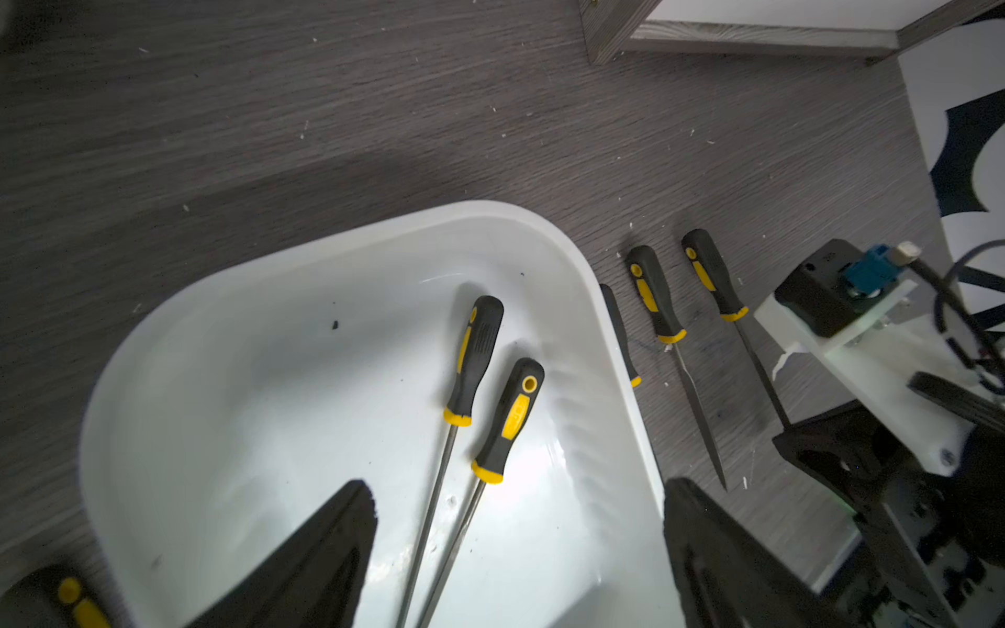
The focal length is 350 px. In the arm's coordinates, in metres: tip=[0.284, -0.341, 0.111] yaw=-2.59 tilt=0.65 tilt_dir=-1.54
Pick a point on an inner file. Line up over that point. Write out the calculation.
Inner file: at (471, 361)
Where the gripper would land: (453, 428)
Offset right in the picture ≈ 0.006 m
Offset up in the picture ≈ 0.030 m
Picture right, in the arm's axes = (cos(yaw), sin(yaw)) = (cos(-2.59), sin(-2.59)) = (-0.852, -0.524)
Picture up, in the arm's axes = (-sin(yaw), cos(yaw)) = (0.524, -0.852)
Move = offset right · picture right + offset up · picture up = 0.006 · (-0.852, -0.524) + 0.030 · (0.524, -0.852) = (0.011, -0.029) m
New position = tip + move = (0.284, -0.341) + (0.011, -0.029) = (0.295, -0.370) m
Distance to move = √(0.011² + (-0.029)²) = 0.031 m
Lined up before moving (within 0.02 m)? 0.031 ≥ 0.02, so no
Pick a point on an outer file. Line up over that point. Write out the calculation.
Outer file: at (509, 421)
Where the gripper would land: (453, 428)
Offset right in the picture ≈ 0.027 m
Offset up in the picture ≈ 0.002 m
Picture right, in the arm's axes = (cos(yaw), sin(yaw)) = (cos(-2.59), sin(-2.59)) = (-0.852, -0.524)
Picture up, in the arm's axes = (-sin(yaw), cos(yaw)) = (0.524, -0.852)
Move = offset right · picture right + offset up · picture up = 0.027 · (-0.852, -0.524) + 0.002 · (0.524, -0.852) = (-0.022, -0.016) m
New position = tip + move = (0.284, -0.341) + (-0.022, -0.016) = (0.262, -0.357) m
Distance to move = √((-0.022)² + (-0.016)²) = 0.027 m
Lined up before moving (within 0.02 m)? 0.027 ≥ 0.02, so no
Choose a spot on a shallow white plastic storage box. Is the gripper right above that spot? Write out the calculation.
Shallow white plastic storage box: at (478, 209)
Where the gripper would land: (453, 428)
Offset right in the picture ≈ -0.004 m
Offset up in the picture ≈ 0.083 m
Picture right, in the arm's axes = (cos(yaw), sin(yaw)) = (cos(-2.59), sin(-2.59)) = (-0.852, -0.524)
Picture up, in the arm's axes = (-sin(yaw), cos(yaw)) = (0.524, -0.852)
Move = offset right · picture right + offset up · picture up = -0.004 · (-0.852, -0.524) + 0.083 · (0.524, -0.852) = (0.047, -0.069) m
New position = tip + move = (0.284, -0.341) + (0.047, -0.069) = (0.331, -0.410) m
Distance to move = √(0.047² + (-0.069)²) = 0.083 m
Lined up (within 0.02 m)? 0.083 ≥ 0.02, so no
